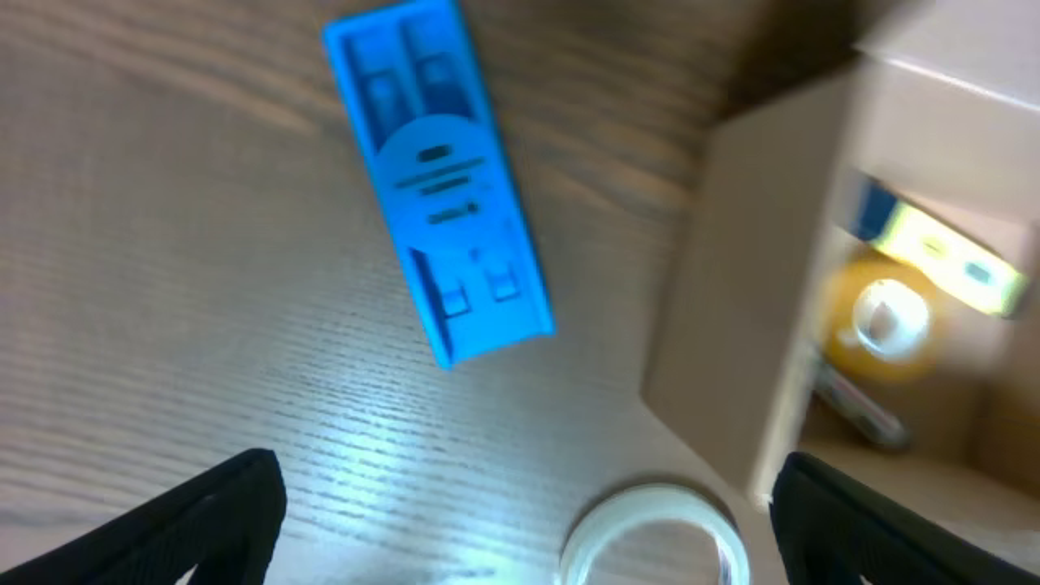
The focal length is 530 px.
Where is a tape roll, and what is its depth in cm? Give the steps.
Pixel: (886, 316)
Opposite edges: (882, 380), (889, 259)
Size in the image = √((889 − 882)² + (380 − 259)²) = 121 px
Actual size ≈ 5.9 cm
Depth = focal length × actual size ÷ size in the image = 530 × 5.9 ÷ 121 = 25.8 cm
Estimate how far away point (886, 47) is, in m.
0.15
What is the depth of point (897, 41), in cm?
14.8
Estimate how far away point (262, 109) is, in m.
0.22
